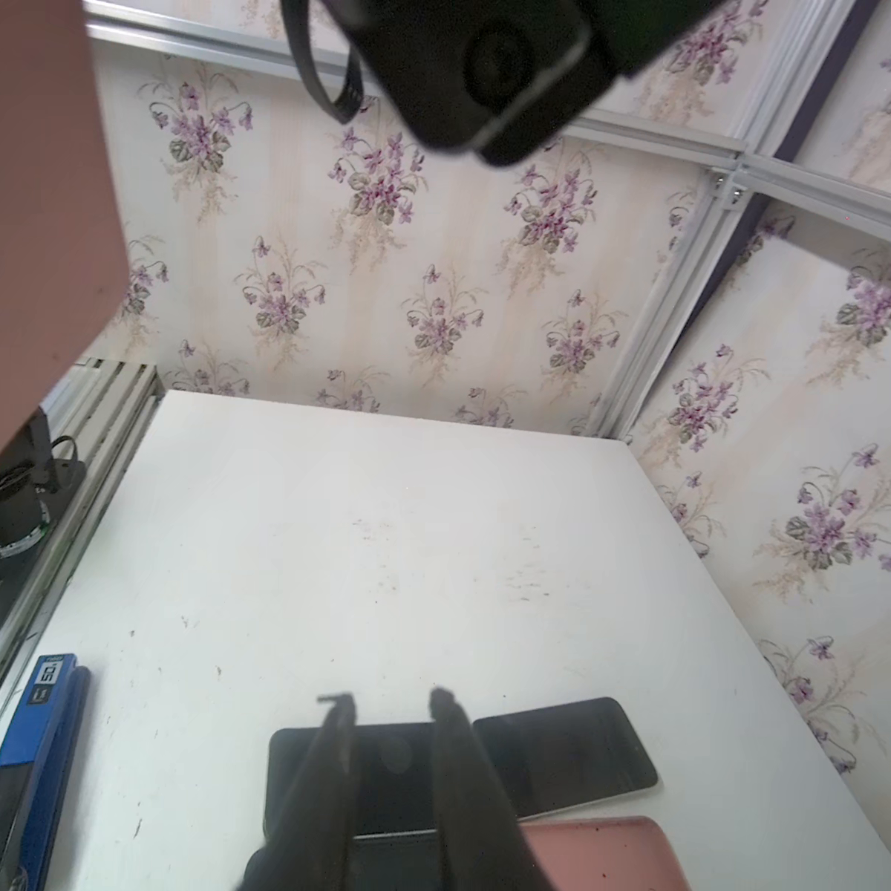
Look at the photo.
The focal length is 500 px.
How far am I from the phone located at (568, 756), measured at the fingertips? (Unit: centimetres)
40 centimeters

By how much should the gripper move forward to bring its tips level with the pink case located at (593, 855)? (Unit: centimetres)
14 centimeters

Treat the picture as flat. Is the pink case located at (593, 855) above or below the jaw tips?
below

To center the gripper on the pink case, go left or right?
right

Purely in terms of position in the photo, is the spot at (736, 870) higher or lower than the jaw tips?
lower

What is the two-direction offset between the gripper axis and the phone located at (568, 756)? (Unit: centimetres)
15 centimeters right; 31 centimeters down

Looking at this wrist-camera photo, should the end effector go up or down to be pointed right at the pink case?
down

